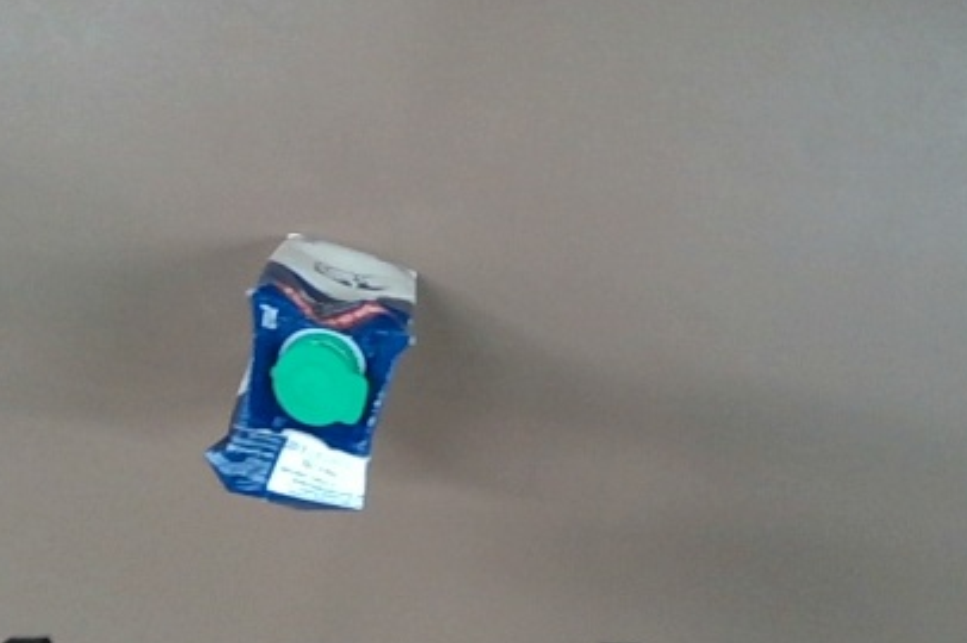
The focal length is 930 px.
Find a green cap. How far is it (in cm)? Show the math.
Position in the image: (320, 382)
Endpoints: (272, 377), (365, 377)
Size in pixels = 365 - 272 = 93 px
Physical size: about 3.5 cm
Distance = focal length * physical size / size in pixels = 930 * 3.5 / 93 = 35.0 cm
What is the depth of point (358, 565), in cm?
55.9
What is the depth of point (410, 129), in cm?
50.8
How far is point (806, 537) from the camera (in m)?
0.553
